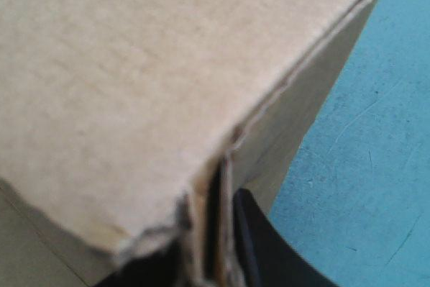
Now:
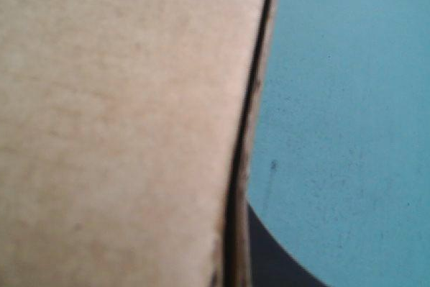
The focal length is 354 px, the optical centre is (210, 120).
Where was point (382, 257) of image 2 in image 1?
out of view
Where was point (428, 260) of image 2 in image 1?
out of view
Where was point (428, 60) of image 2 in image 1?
out of view
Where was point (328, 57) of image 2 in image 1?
out of view
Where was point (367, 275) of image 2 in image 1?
out of view
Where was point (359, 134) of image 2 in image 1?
out of view
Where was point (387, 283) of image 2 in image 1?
out of view
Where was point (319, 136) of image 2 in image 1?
out of view
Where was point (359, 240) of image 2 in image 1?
out of view
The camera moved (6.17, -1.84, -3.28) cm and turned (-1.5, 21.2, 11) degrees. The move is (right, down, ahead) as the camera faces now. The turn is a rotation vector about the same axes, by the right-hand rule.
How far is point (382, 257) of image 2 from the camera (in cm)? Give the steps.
Same point in image 1: out of view, so can't triangulate
Depth ≈ 30.9 cm
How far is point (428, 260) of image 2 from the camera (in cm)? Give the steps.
Same point in image 1: out of view, so can't triangulate
Depth ≈ 31.5 cm
